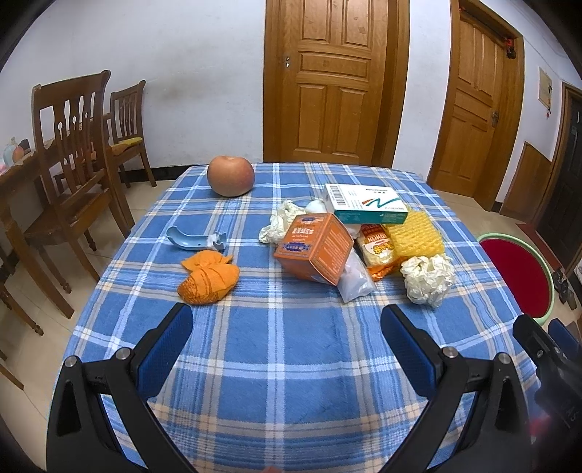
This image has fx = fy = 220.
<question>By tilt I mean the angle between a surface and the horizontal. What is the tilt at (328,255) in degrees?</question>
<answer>63</answer>
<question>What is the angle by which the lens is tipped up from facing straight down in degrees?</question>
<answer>51</answer>
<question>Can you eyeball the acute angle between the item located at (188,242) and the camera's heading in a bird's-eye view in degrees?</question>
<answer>89</answer>
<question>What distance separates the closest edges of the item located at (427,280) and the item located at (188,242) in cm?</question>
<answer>18.3</answer>
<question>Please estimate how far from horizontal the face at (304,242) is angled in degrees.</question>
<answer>39</answer>
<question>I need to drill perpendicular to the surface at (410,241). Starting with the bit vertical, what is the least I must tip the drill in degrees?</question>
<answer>16</answer>
